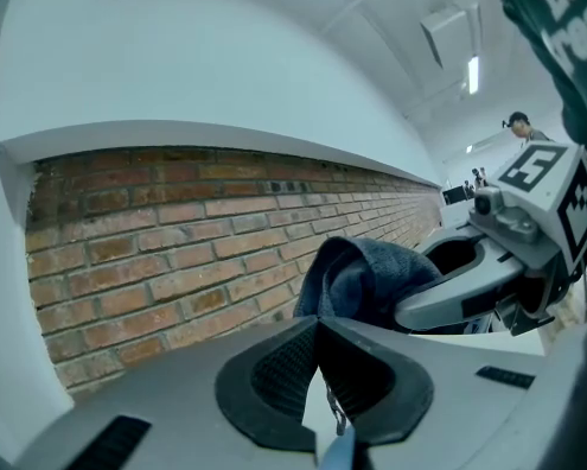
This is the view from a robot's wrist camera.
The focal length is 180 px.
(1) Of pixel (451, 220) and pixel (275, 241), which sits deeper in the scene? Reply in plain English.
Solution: As for pixel (451, 220) and pixel (275, 241), the farther away is pixel (451, 220).
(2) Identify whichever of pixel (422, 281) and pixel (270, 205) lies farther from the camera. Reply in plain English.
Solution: Out of pixel (422, 281) and pixel (270, 205), the one further from the camera is pixel (270, 205).
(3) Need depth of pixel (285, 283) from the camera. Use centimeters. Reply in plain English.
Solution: Pixel (285, 283) is at a depth of 58.5 centimeters.
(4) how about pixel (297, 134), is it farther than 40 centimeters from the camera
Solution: yes
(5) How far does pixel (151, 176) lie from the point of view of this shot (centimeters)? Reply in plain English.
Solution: Pixel (151, 176) is at a depth of 41.6 centimeters.
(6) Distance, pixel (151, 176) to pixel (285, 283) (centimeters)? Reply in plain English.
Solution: The segment joining pixel (151, 176) and pixel (285, 283) has a length of 51.3 centimeters.
